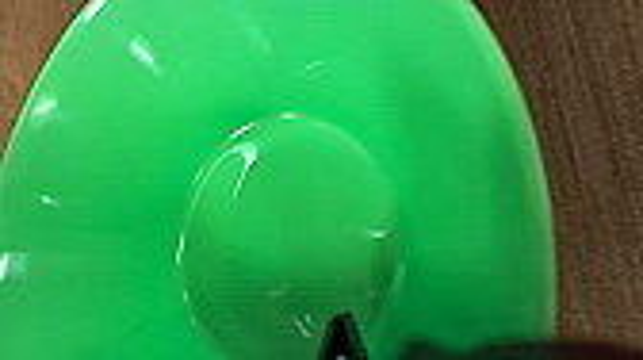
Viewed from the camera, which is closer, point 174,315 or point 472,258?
point 472,258

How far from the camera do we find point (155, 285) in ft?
0.63

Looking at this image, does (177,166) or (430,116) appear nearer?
(430,116)

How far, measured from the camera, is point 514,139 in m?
0.08

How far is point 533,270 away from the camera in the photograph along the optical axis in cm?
7.3

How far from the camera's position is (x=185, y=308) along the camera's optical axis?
7.77 inches

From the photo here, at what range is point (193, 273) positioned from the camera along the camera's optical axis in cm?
20.0

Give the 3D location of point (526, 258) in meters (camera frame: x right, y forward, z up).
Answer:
(0.045, 0.075, -0.017)

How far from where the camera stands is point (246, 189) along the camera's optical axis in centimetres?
19.5

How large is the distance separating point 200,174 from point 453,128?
152mm

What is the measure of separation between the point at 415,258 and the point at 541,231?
0.169 ft

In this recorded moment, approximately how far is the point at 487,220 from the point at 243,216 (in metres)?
0.14

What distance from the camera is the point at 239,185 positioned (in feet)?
0.65

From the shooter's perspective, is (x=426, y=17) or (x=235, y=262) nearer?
(x=426, y=17)

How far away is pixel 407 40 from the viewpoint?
0.315 ft

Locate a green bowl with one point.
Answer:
[277, 181]

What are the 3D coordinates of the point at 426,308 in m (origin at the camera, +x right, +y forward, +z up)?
(0.034, 0.111, -0.041)

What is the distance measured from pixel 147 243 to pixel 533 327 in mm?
188
